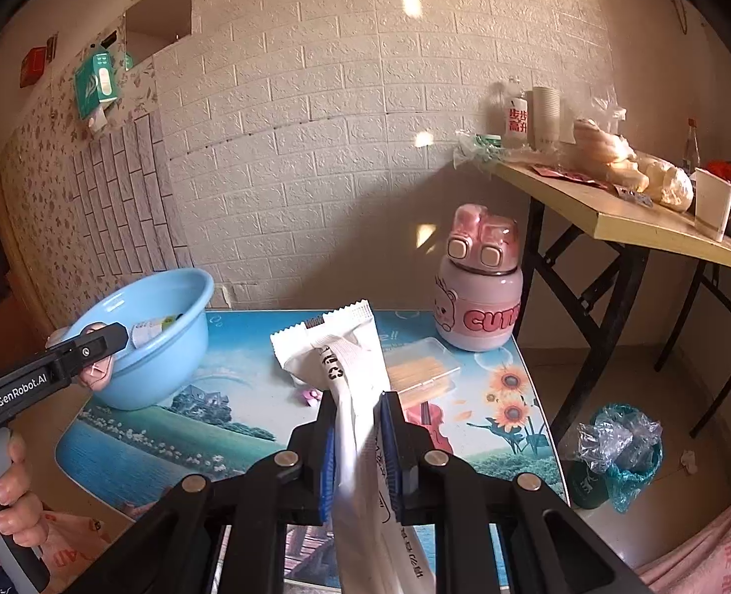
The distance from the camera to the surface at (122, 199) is 830 mm.
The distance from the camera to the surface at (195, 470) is 218 mm.
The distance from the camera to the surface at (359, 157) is 743 mm.
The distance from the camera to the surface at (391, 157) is 735 mm.
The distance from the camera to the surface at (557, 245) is 588 mm.
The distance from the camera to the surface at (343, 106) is 672 mm.
